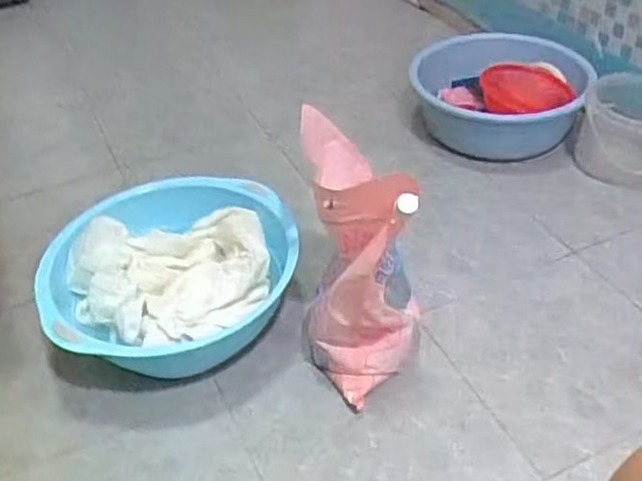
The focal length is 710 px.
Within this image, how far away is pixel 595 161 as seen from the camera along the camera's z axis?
4.136 ft

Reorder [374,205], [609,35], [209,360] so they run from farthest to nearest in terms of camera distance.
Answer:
1. [609,35]
2. [209,360]
3. [374,205]

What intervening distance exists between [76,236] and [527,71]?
3.063 feet

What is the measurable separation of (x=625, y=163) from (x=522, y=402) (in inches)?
21.61

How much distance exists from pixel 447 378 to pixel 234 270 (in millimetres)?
333

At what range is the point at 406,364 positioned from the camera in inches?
38.76

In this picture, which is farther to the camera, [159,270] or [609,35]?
[609,35]

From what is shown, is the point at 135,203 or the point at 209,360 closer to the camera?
the point at 209,360

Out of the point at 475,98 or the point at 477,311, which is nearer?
the point at 477,311

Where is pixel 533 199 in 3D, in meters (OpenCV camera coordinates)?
(0.386, -0.075, 1.282)

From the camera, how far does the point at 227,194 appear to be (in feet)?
3.711

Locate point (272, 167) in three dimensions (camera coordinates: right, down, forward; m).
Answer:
(-0.102, -0.155, 1.498)

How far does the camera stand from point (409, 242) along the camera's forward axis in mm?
1167

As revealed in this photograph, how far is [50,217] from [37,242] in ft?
0.691

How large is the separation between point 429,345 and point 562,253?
309mm

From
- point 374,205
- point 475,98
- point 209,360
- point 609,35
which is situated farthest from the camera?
point 475,98

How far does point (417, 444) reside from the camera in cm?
88.7

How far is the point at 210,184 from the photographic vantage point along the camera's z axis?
3.732 feet

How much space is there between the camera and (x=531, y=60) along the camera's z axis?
142.6 cm

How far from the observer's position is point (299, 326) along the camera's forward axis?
1033 mm

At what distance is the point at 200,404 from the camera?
96.3 cm

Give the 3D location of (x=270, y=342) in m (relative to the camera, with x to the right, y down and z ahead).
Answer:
(-0.071, 0.145, 1.011)

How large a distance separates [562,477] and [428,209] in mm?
567
